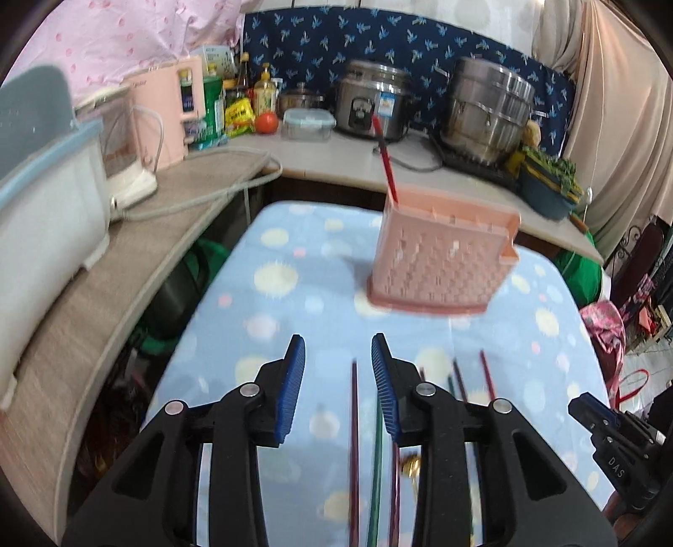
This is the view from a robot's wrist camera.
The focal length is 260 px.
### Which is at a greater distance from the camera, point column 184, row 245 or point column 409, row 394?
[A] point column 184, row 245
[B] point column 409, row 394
A

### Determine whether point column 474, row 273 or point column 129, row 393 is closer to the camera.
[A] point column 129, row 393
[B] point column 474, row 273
B

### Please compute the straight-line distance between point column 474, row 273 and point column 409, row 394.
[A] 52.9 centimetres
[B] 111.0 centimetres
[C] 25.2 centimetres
C

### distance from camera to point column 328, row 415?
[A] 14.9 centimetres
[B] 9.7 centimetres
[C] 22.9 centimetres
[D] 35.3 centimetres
C

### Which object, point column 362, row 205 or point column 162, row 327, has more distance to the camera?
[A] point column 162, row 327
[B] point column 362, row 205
B

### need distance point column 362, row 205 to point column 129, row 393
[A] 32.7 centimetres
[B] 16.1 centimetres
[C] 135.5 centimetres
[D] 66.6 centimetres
D

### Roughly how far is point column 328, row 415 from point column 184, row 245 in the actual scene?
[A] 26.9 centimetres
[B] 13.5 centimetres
A

